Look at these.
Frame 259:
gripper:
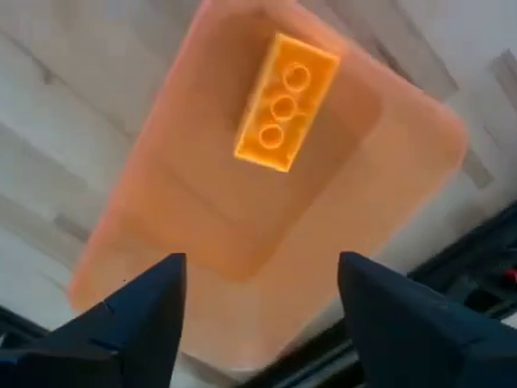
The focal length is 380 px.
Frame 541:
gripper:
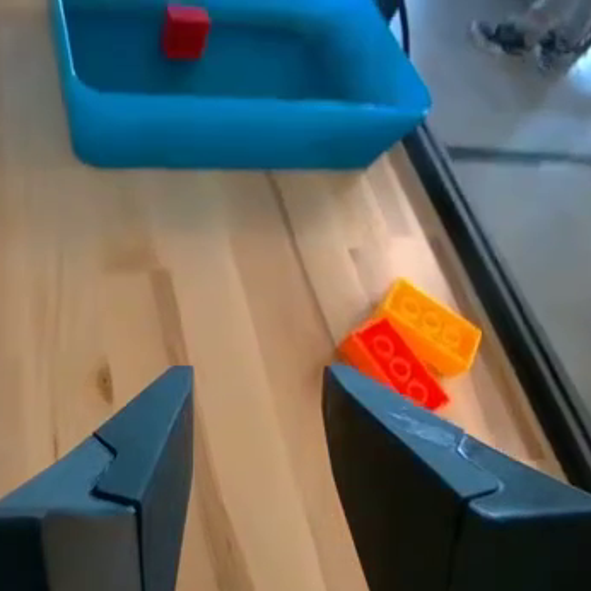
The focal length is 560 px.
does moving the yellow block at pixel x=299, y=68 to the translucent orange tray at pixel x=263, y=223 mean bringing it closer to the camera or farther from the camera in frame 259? farther
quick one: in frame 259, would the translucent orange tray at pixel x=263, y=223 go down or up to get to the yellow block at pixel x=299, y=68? up
